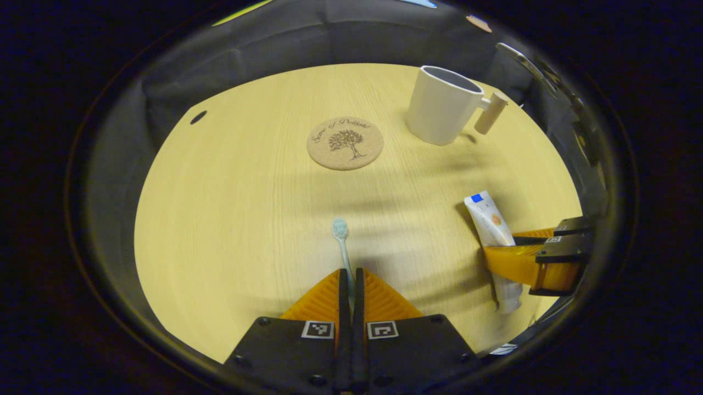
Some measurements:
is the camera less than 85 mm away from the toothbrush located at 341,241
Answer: No.
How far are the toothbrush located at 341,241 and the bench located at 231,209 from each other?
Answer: 139 mm.
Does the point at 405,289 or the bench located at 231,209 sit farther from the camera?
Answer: The bench located at 231,209.
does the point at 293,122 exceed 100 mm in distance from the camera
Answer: Yes.
